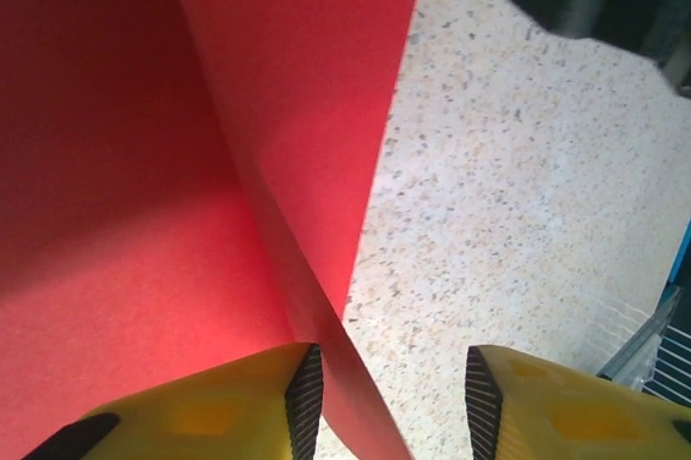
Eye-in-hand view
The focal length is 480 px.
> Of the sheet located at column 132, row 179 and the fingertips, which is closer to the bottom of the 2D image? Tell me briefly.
The fingertips are nearer the bottom of the 2D image than the sheet located at column 132, row 179.
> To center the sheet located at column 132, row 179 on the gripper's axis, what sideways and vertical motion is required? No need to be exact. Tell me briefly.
Shift 6 cm to the left and 3 cm up.
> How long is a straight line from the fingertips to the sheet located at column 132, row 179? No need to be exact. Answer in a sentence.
From the fingertips, the distance to the sheet located at column 132, row 179 comes to 7 cm.
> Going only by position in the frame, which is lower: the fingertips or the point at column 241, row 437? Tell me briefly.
In the frame, the point at column 241, row 437 appears lower than the fingertips.
